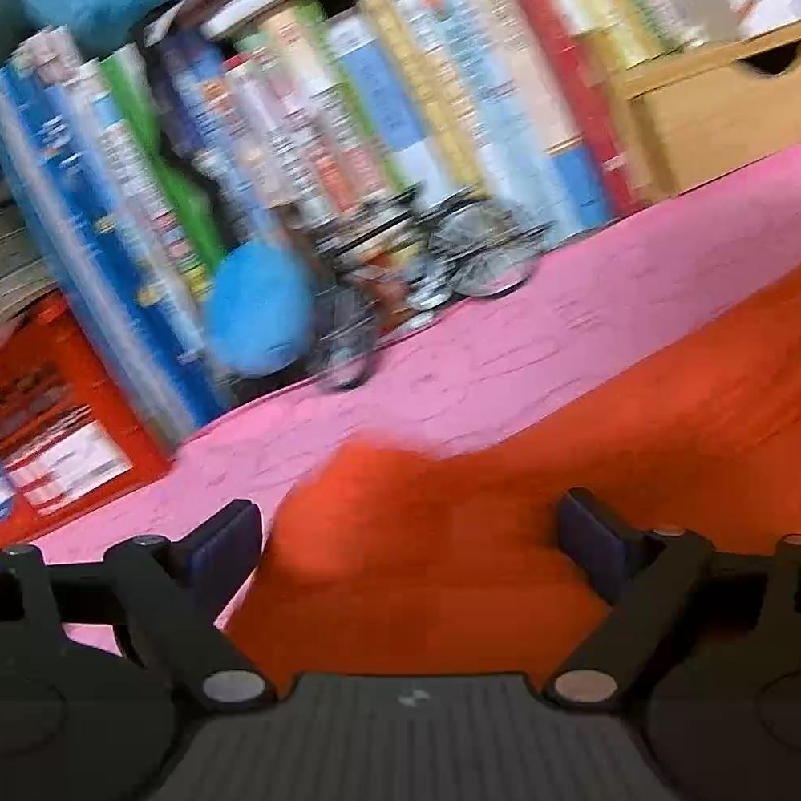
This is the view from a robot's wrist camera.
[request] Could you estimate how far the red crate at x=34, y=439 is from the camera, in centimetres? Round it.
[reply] Estimated at 35 cm.
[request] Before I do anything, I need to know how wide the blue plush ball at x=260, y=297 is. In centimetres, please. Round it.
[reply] Looks like 6 cm.
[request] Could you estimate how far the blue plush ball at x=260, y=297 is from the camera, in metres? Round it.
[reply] 0.32 m or so.
